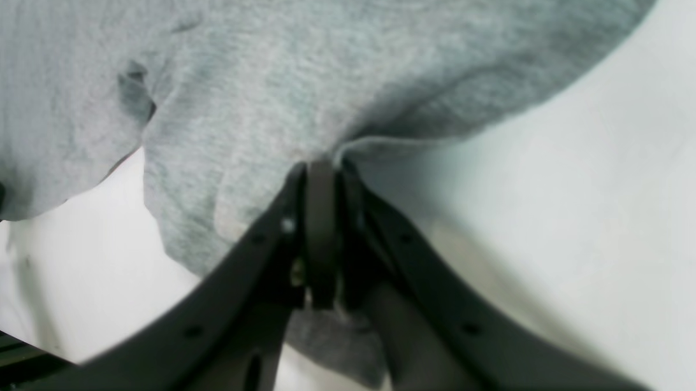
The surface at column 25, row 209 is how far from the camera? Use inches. Looks like 13.5 inches.
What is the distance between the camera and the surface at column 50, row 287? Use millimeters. 310 millimeters from the camera.
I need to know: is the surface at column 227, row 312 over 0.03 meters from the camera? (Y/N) Y.
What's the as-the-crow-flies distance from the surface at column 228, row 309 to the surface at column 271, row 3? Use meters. Straight line: 0.115 meters.
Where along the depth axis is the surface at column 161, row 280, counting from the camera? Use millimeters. Roughly 196 millimeters.
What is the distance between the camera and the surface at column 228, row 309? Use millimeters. Depth: 61 millimeters.
